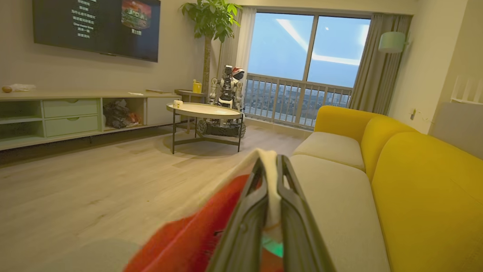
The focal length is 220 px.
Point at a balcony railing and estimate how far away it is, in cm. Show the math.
Position in the image: (284, 100)
Opposite edges: (293, 125), (299, 80)
Size in the image = √((299 - 293)² + (125 - 80)²) = 45 px
Real size ≈ 67.7 cm
Distance = focal length · real size / size in the image = 220 · 67.7 / 45 = 331.0 cm
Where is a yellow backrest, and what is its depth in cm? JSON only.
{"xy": [466, 216], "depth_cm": 44.3}
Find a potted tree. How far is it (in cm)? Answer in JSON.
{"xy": [211, 12], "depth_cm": 242.0}
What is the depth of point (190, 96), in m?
2.627
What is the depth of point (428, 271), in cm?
48.3
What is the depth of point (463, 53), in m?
1.246
